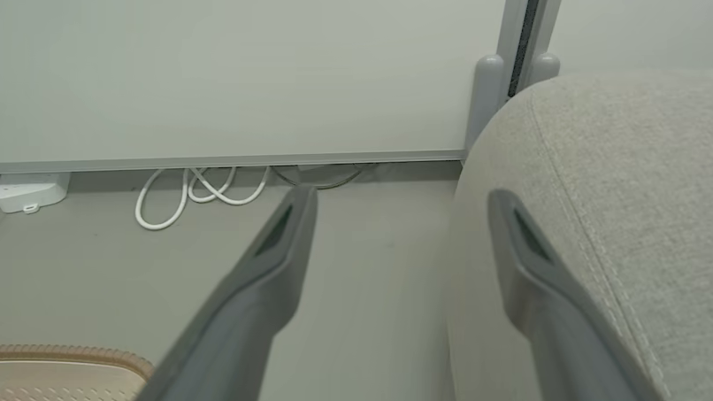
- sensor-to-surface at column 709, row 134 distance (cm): 22
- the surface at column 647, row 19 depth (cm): 52
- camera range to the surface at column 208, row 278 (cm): 61
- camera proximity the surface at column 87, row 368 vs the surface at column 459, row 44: surface at column 87, row 368
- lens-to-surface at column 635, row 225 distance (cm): 19
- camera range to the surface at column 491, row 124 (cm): 36
